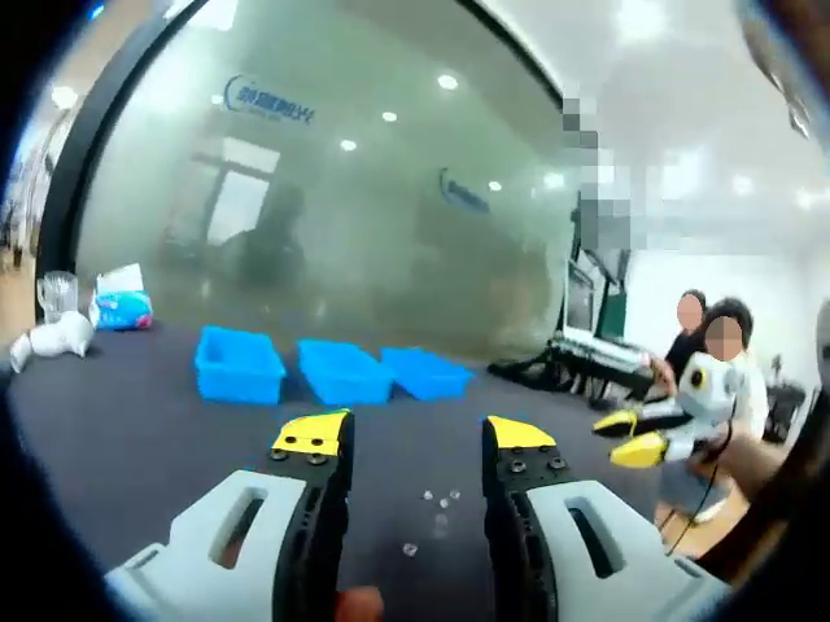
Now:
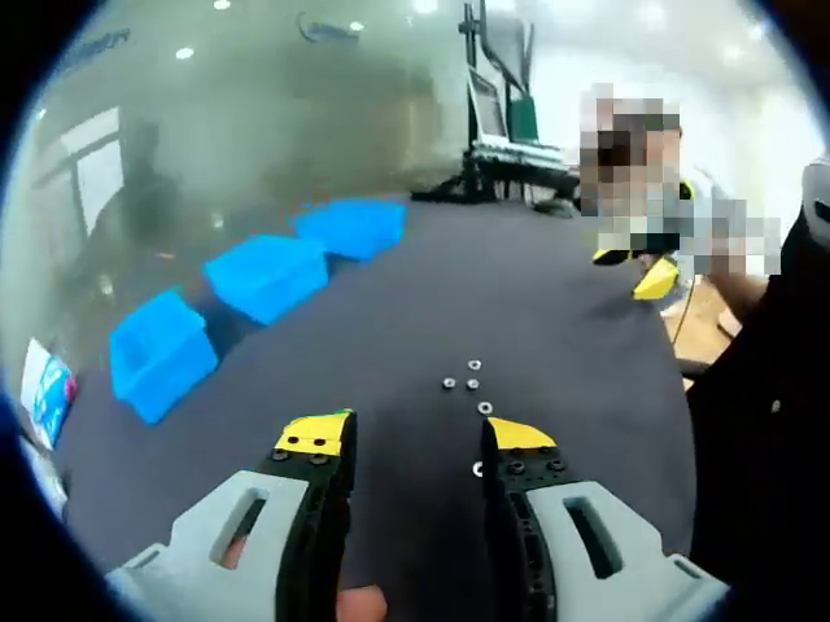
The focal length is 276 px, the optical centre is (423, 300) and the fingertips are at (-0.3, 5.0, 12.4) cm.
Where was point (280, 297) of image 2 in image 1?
[344, 393]
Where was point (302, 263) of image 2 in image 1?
[372, 378]
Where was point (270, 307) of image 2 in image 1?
[334, 395]
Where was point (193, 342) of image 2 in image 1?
[270, 379]
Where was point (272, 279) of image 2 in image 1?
[344, 377]
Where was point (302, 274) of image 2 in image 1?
[368, 386]
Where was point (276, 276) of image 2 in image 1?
[348, 377]
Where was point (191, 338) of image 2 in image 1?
[271, 376]
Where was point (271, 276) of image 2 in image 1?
[344, 375]
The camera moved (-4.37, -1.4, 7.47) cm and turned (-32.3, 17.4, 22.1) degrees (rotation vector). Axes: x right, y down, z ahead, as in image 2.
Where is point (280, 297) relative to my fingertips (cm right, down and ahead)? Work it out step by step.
Same point in image 1: (344, 393)
Lens distortion: too large to triangulate
Estimated depth ≈ 27.8 cm
Right of the camera ≈ -15.9 cm
Down from the camera ≈ -0.3 cm
From the fingertips = (right, down, depth) − fingertips = (-15.9, -0.3, 27.8) − (-0.3, 5.0, 12.4) = (-15.6, -5.3, 15.4) cm
Would the fingertips close on that exact spot? no
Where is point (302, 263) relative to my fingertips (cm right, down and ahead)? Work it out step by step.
Same point in image 1: (372, 378)
Lens distortion: too large to triangulate
Estimated depth ≈ 29.5 cm
Right of the camera ≈ -13.9 cm
Down from the camera ≈ -4.2 cm
From the fingertips = (right, down, depth) − fingertips = (-13.9, -4.2, 29.5) − (-0.3, 5.0, 12.4) = (-13.6, -9.2, 17.1) cm
Would the fingertips close on that exact spot? no
